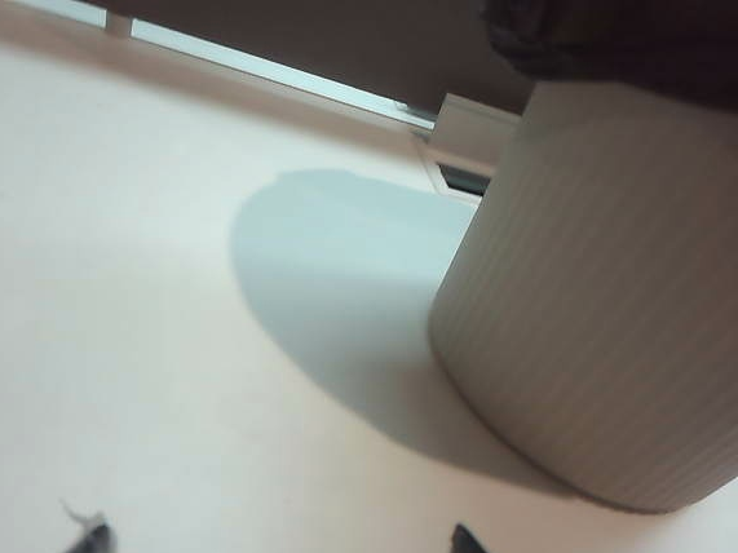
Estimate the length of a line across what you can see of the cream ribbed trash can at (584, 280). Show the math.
Real span: about 19.1 cm
Edges: (584, 83), (584, 491)
Apparent span = 491 - 83 = 408 px
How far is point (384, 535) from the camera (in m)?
0.242
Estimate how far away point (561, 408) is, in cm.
27.2
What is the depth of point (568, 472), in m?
0.291
